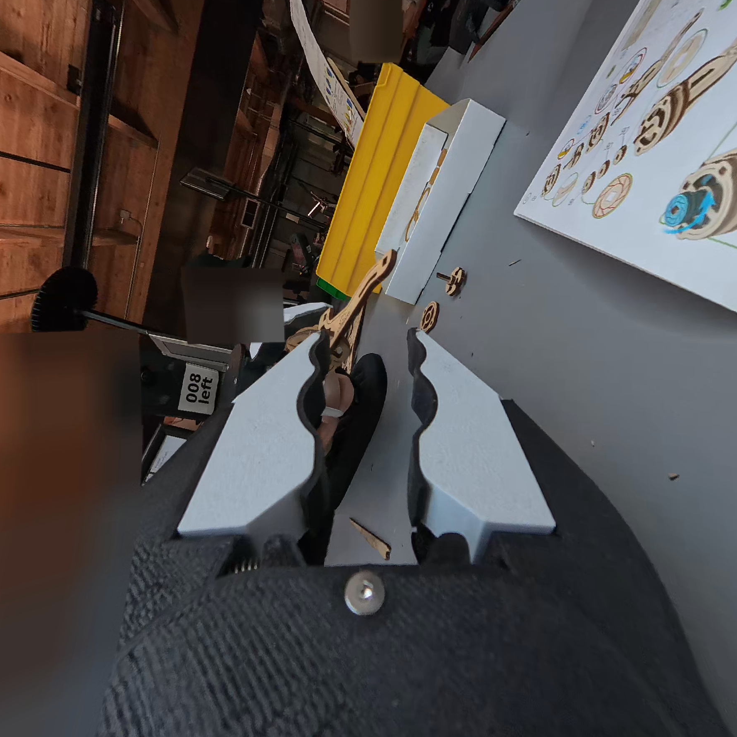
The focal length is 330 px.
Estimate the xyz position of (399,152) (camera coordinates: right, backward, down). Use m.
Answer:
(0.043, -0.443, -0.291)

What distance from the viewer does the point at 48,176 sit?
3.188m

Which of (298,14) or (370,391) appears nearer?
(370,391)

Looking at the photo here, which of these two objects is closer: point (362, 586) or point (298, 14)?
point (362, 586)

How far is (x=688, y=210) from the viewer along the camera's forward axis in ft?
0.290

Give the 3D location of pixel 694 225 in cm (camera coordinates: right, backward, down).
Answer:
(8.6, -8.7, -3.8)

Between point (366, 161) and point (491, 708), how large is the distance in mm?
510

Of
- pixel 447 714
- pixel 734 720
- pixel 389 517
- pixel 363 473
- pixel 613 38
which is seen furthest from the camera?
pixel 363 473

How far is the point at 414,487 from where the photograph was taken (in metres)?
0.078

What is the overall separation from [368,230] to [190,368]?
12.52 inches

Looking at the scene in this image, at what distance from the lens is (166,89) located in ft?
13.250

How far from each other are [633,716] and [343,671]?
3.4 cm

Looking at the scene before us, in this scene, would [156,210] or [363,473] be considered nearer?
[363,473]

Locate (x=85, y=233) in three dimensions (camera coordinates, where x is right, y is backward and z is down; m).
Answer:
(-2.785, -3.288, -1.329)

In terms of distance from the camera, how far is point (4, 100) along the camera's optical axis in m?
2.560

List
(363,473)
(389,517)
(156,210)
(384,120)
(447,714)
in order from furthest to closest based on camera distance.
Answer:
(156,210)
(384,120)
(363,473)
(389,517)
(447,714)

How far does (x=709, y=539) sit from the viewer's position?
3.11 inches

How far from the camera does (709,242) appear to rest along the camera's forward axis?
0.084m

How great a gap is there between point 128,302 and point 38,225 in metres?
1.579

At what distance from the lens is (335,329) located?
0.525ft

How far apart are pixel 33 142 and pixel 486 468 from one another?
458.0cm

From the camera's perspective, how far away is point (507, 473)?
0.241ft
